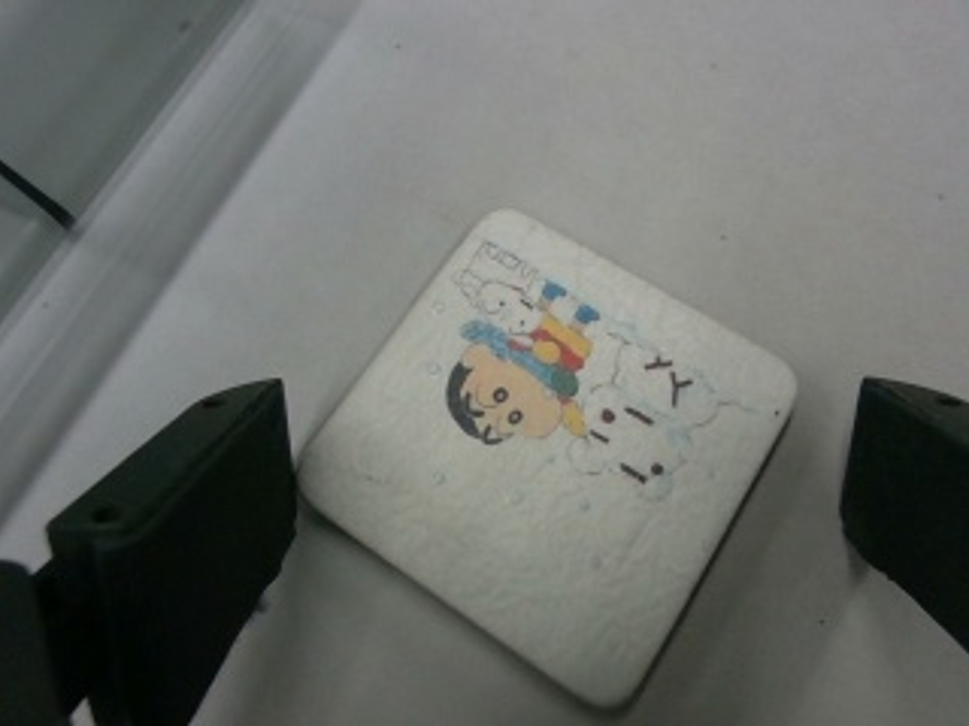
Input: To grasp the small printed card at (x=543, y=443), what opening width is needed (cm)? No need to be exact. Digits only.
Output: 6
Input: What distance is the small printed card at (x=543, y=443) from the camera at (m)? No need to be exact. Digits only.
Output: 0.10
